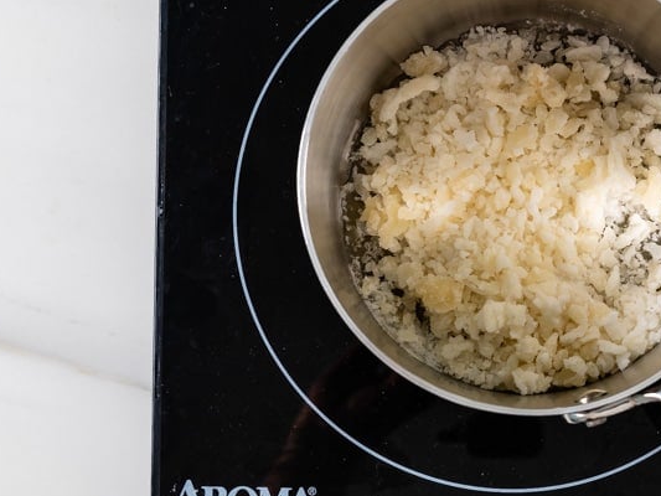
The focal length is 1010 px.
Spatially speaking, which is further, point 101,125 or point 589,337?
point 101,125

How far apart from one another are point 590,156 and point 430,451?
0.18 meters

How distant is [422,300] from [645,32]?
191 millimetres

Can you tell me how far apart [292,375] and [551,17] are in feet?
0.82

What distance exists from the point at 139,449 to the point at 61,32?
258 mm

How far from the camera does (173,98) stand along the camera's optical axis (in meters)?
0.57

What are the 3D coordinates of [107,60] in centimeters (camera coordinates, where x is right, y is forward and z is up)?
(-13, 64, 11)

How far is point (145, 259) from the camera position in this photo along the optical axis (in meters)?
0.63

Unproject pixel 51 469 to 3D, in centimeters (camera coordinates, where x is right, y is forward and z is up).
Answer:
(-17, 64, -13)

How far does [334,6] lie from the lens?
0.56 meters

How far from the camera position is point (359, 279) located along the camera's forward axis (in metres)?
0.56

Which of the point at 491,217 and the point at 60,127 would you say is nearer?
the point at 491,217

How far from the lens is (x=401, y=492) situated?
1.79ft

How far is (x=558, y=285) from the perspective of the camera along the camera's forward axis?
51cm

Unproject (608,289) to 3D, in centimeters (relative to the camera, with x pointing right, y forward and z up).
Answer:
(15, 52, -2)

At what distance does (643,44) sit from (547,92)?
6 centimetres

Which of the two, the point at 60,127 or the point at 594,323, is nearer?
the point at 594,323

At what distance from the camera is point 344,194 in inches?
22.6

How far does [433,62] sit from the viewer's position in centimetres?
56

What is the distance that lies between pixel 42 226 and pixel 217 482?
197 millimetres

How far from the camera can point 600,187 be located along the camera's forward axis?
524mm
